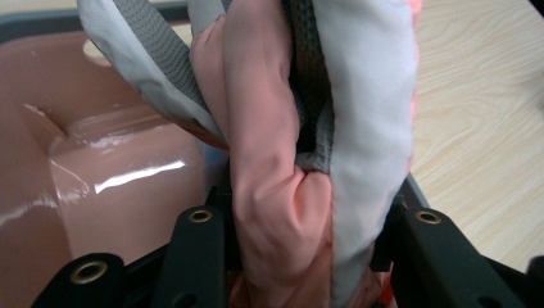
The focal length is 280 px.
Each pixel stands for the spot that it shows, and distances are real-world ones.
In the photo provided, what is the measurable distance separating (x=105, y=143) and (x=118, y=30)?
152 mm

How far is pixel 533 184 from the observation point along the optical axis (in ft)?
1.052

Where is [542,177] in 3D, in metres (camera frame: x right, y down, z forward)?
(0.324, 0.029, 0.329)

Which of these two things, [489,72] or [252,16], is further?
[489,72]

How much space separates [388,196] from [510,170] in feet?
1.151

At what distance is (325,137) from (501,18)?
55.6cm

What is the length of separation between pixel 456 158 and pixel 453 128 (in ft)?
0.125

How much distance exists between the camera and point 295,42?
0.070 meters

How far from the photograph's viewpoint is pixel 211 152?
22.5 centimetres

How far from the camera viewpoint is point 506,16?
0.450 m

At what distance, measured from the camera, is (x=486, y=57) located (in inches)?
15.41

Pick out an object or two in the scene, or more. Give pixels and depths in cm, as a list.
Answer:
- pink glove (302,159): 7.4 cm

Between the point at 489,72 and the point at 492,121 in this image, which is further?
the point at 489,72

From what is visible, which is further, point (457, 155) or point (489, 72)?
point (489, 72)

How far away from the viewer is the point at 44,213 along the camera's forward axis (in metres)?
0.165

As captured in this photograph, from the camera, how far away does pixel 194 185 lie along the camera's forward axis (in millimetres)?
212

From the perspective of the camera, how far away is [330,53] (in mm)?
60

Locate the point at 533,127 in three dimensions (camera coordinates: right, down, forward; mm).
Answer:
(344, -34, 361)
